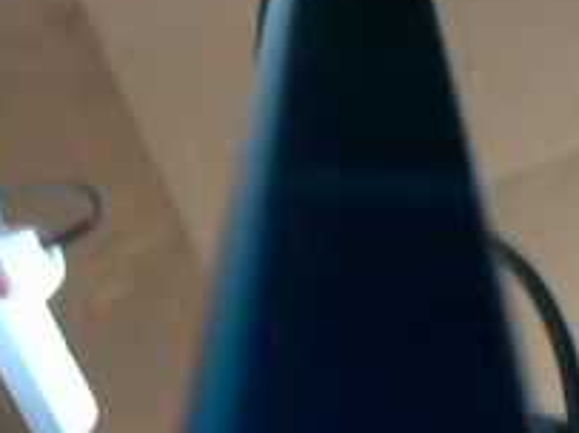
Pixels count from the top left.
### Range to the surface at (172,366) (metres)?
0.889 metres

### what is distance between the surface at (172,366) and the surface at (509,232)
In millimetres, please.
371 millimetres

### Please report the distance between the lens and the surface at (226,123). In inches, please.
40.1 inches

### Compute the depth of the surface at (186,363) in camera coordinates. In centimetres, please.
92.0 centimetres

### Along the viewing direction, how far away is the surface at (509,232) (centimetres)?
96.1 centimetres

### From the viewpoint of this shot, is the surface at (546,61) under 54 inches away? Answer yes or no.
yes

